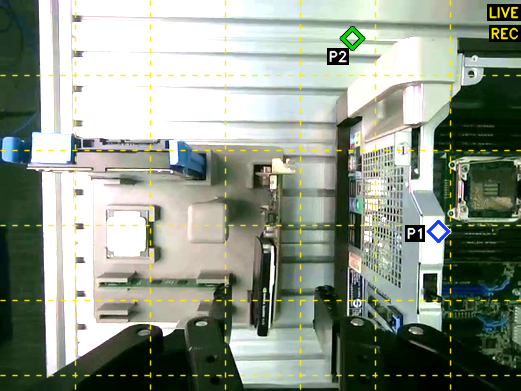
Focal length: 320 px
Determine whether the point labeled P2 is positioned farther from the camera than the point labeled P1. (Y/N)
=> Y
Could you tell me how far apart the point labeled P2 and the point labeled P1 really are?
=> 27 cm
